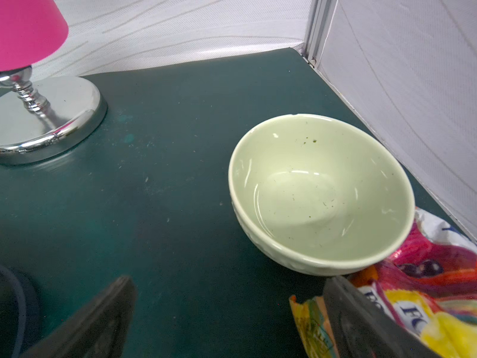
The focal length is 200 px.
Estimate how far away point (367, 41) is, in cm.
30.0
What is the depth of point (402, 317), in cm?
9.0
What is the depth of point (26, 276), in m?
0.163
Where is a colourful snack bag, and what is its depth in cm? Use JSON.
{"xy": [444, 294], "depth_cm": 9.7}
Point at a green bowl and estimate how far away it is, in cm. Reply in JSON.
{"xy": [320, 192], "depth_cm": 18.2}
